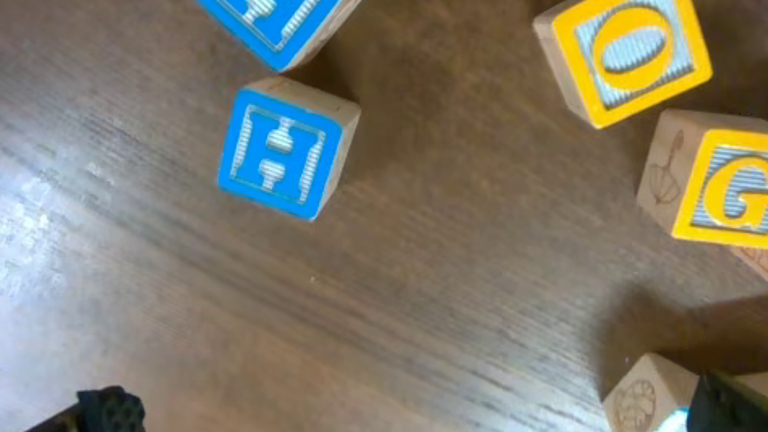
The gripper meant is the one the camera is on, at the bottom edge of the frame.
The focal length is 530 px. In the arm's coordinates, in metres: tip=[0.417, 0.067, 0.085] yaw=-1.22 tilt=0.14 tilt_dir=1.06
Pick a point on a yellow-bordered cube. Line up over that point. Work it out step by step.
Yellow-bordered cube: at (619, 38)
Where the gripper would land: (422, 233)
Offset right in the picture ≈ 0.047 m
Offset up in the picture ≈ 0.065 m
Picture right, in the arm's axes = (cos(yaw), sin(yaw)) = (cos(-1.22), sin(-1.22)) = (0.344, -0.939)
Picture up, in the arm's axes = (-sin(yaw), cos(yaw)) = (0.939, 0.344)
Move = offset right · picture right + offset up · picture up = 0.047 · (0.344, -0.939) + 0.065 · (0.939, 0.344) = (0.077, -0.022) m
Target = tip + move = (0.417, 0.067) + (0.077, -0.022) = (0.494, 0.045) m
Length of the move = √(0.077² + (-0.022)²) = 0.080 m
Lined up before moving (within 0.02 m)? 0.080 ≥ 0.02, so no
